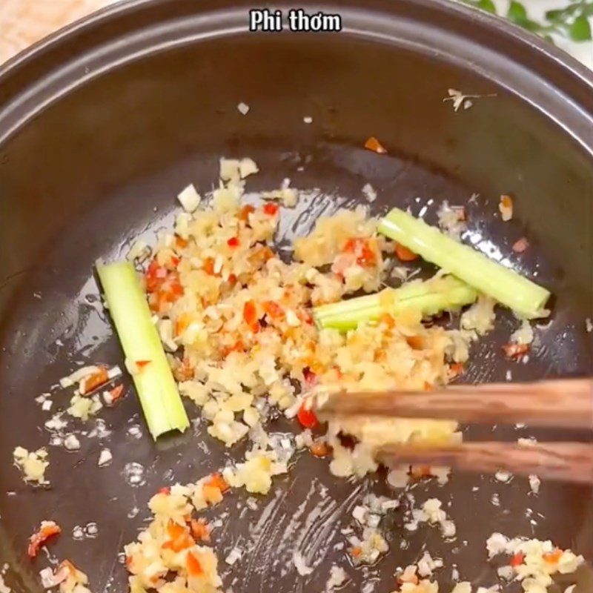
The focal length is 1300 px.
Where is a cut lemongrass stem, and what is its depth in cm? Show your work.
Location: (142, 348)
Opposite edges: (113, 264), (172, 430)
Span in pixels = sqrt((172 - 113)^2 + (430 - 264)^2) = 176 px
Actual span: about 5.3 cm
Depth = focal length * actual span / span in pixels = 1300 * 5.3 / 176 = 39.1 cm
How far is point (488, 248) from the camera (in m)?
0.411
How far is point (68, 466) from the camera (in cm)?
38.4
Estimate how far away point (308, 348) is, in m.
0.390
